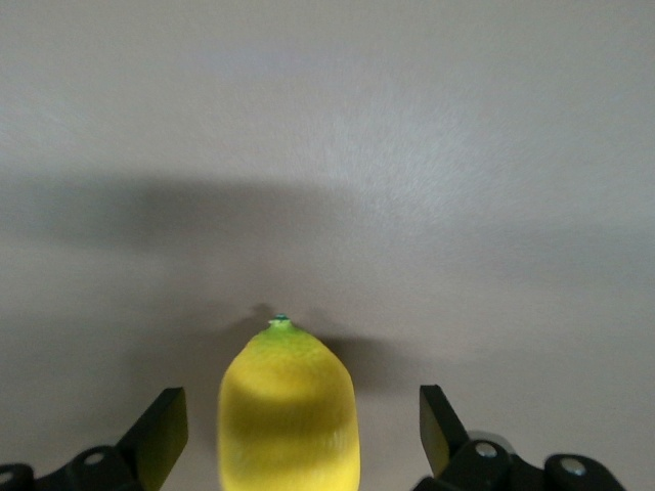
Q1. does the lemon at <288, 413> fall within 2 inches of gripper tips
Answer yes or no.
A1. Yes

